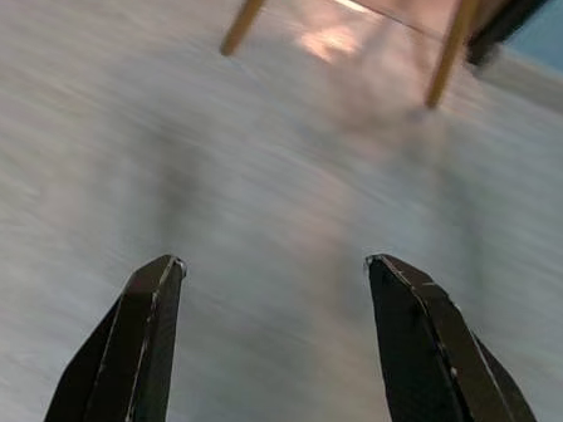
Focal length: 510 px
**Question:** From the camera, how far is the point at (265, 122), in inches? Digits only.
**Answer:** 30.5

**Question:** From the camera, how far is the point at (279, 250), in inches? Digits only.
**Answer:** 28.7

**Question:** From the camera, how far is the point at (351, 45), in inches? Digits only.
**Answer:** 32.6

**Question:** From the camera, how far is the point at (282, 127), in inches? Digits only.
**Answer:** 30.6

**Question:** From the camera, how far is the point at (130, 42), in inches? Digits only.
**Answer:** 30.3

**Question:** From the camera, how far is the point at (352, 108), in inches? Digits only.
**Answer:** 31.6

